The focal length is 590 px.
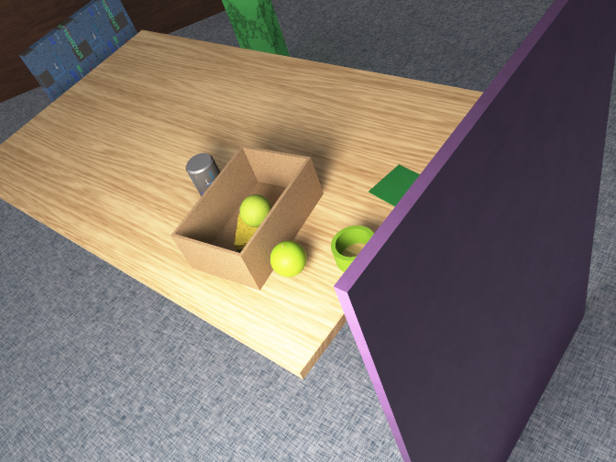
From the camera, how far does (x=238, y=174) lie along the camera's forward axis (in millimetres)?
1452

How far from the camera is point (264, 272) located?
128.9 cm

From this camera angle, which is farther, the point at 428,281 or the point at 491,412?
the point at 491,412

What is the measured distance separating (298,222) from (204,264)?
0.766ft

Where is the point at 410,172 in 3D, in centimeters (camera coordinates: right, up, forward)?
(23.9, 13.7, 140.0)

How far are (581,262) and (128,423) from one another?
1.614m

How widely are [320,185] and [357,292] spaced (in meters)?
0.733

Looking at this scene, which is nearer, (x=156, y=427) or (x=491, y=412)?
(x=491, y=412)

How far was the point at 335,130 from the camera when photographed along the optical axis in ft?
5.194

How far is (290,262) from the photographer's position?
1.240 m

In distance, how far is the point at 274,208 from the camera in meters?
1.270

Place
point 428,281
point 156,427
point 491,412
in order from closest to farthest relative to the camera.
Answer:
point 428,281 → point 491,412 → point 156,427

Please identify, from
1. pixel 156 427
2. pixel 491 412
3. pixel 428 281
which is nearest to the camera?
pixel 428 281

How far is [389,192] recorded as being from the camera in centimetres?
137.7

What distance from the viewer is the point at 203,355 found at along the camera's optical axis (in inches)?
89.11

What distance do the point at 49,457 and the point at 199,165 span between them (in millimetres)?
1383

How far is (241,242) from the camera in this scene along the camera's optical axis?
136.1 cm

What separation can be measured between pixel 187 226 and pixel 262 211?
0.571 ft

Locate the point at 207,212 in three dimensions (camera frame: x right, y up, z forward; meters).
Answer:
(-0.235, 0.044, 1.382)

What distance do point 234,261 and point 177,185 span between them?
1.521 feet

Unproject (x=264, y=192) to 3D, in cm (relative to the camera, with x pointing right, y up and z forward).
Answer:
(-11.0, 9.8, 149.3)

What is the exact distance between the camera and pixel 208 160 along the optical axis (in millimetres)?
1462
